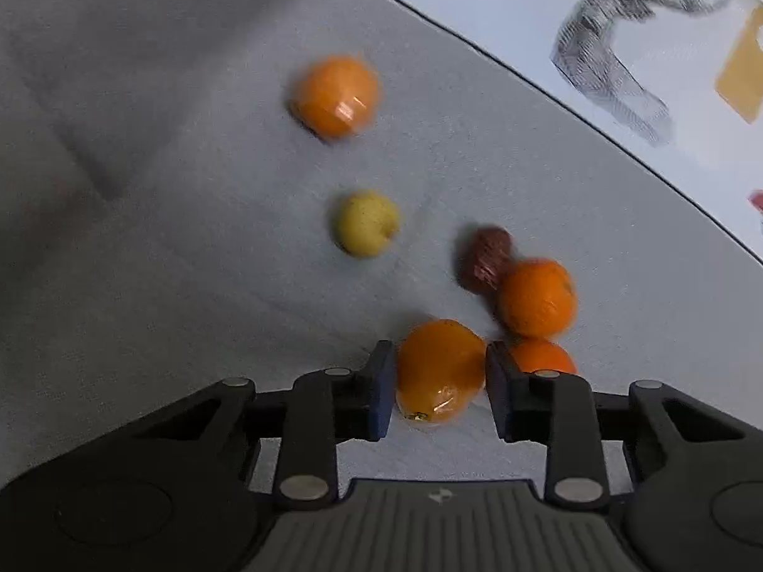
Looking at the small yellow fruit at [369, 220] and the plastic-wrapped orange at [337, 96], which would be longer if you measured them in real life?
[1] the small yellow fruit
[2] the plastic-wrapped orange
2
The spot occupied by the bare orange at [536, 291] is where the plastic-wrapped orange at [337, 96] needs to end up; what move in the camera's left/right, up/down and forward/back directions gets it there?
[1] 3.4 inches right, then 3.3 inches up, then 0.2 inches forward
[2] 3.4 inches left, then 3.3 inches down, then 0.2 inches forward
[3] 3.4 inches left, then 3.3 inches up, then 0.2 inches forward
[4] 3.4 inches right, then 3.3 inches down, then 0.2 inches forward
4
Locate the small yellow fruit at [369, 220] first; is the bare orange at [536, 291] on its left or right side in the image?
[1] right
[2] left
1
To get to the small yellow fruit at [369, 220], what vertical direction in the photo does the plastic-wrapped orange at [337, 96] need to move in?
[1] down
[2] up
1
